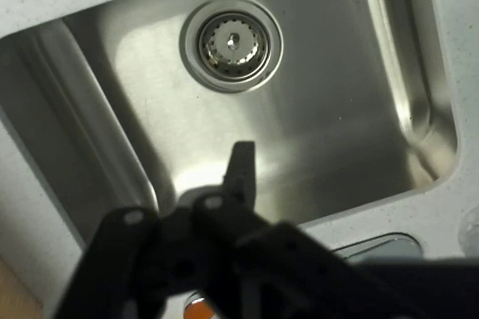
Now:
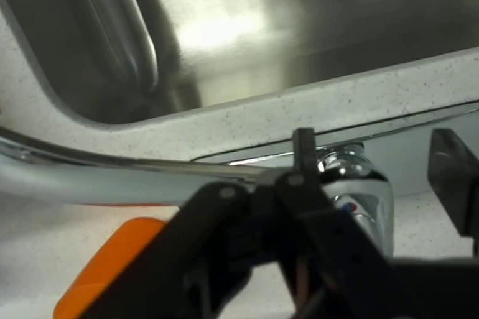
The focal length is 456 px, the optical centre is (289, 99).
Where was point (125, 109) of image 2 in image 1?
hidden
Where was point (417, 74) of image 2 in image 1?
[345, 222]
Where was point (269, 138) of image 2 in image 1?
hidden
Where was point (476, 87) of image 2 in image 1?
[385, 226]
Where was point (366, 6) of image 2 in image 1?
[311, 147]
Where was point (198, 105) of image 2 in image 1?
hidden
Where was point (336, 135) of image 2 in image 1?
hidden
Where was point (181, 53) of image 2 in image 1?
[177, 191]
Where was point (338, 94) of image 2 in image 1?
hidden
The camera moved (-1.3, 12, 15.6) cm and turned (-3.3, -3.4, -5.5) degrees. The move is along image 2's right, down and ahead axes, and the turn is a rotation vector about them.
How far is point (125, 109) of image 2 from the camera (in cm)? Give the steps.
Same point in image 1: hidden, so can't triangulate
Estimated depth ≈ 39.2 cm
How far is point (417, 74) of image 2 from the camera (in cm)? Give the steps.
Same point in image 1: (345, 222)
Lens distortion: small
With the camera's turn undone = (345, 222) rotated by (3.3, 3.4, 5.5) degrees = (361, 201)
Disparity in y = 201 − 74 = 127 px
Pixels from centre = 201 − 99 = 102 px
Depth = (focal length × move down − pixels from centre × move ahead) ÷ disparity = (456 × 12 − 102 × 15.6) ÷ 127 = (5472 − 1591.2) ÷ 127 = 3880.8 ÷ 127 = 30.6 cm
